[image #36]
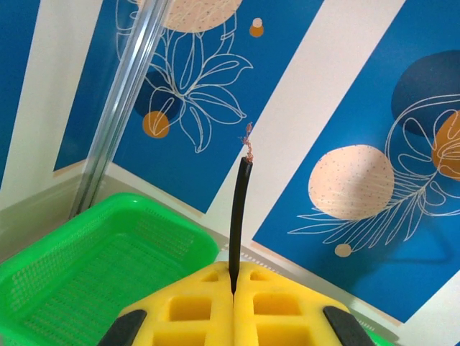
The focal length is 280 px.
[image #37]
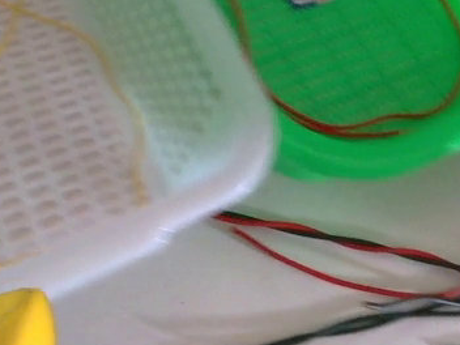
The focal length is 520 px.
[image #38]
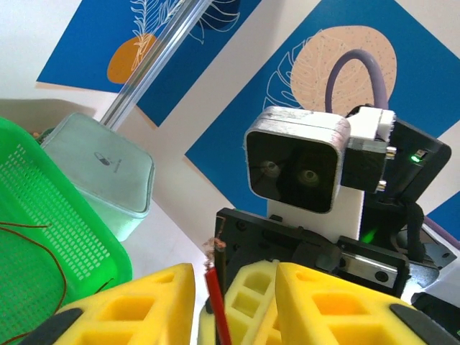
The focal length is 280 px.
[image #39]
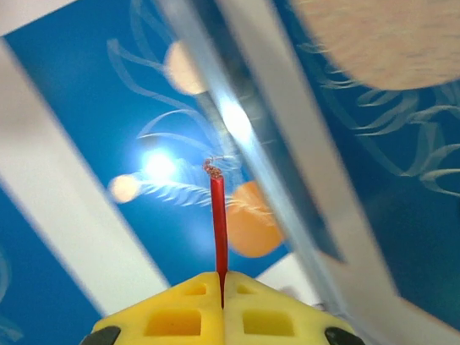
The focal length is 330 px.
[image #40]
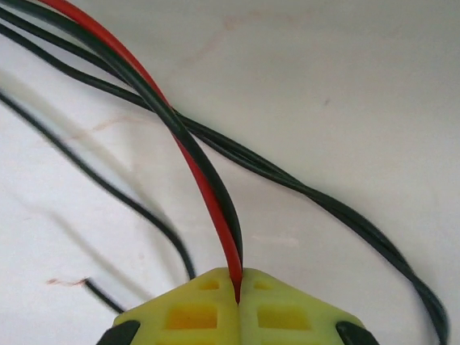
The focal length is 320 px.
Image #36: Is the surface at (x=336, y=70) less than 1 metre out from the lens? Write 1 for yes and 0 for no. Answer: 1
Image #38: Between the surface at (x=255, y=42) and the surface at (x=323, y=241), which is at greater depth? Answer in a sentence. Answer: Between the surface at (x=255, y=42) and the surface at (x=323, y=241), the more distant from the lens is the surface at (x=255, y=42).
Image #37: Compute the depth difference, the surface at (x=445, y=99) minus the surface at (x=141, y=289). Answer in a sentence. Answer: Seen from the camera, the surface at (x=445, y=99) lies further off than the surface at (x=141, y=289) by about 0.072 metres.
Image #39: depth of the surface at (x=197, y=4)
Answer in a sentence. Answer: The picture puts the surface at (x=197, y=4) at a depth of 0.533 metres.
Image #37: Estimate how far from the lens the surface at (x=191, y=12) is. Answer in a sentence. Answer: The surface at (x=191, y=12) is at a depth of 0.232 metres.
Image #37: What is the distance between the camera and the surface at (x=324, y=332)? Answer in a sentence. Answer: The depth at the surface at (x=324, y=332) is 0.280 metres.
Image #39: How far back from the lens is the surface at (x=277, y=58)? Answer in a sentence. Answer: The surface at (x=277, y=58) has a depth from the camera of 0.425 metres.
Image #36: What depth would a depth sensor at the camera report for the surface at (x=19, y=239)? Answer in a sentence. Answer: The surface at (x=19, y=239) has a depth from the camera of 0.533 metres.
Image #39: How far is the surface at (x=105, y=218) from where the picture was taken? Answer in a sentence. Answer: The depth at the surface at (x=105, y=218) is 0.588 metres.
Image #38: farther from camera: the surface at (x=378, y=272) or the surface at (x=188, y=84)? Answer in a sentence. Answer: Comparing how far the surface at (x=378, y=272) and the surface at (x=188, y=84) are from the camera, the farther is the surface at (x=188, y=84).
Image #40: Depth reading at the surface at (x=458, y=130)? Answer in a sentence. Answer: Looking through the camera, the surface at (x=458, y=130) is about 0.106 metres away.
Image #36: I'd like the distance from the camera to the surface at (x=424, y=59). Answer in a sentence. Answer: Relative to the camera, the surface at (x=424, y=59) sits at a depth of 0.504 metres.
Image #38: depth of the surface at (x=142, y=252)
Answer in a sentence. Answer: The surface at (x=142, y=252) sits 0.608 metres from the camera.
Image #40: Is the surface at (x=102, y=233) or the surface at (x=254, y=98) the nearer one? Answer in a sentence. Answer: Of the surface at (x=254, y=98) and the surface at (x=102, y=233), the one nearer the lens is the surface at (x=254, y=98).
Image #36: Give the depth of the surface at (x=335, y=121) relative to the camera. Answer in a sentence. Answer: The z-distance from the camera to the surface at (x=335, y=121) is 0.558 metres.
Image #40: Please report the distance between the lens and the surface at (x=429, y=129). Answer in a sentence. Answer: Seen from the camera, the surface at (x=429, y=129) lies at a depth of 0.107 metres.
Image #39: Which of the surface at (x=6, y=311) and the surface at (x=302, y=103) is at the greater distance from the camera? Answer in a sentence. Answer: In terms of distance to the camera, between the surface at (x=6, y=311) and the surface at (x=302, y=103) the larger belongs to the surface at (x=6, y=311).
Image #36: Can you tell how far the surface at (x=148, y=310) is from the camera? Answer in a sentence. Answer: By my estimate, the surface at (x=148, y=310) is 0.064 metres from the camera.
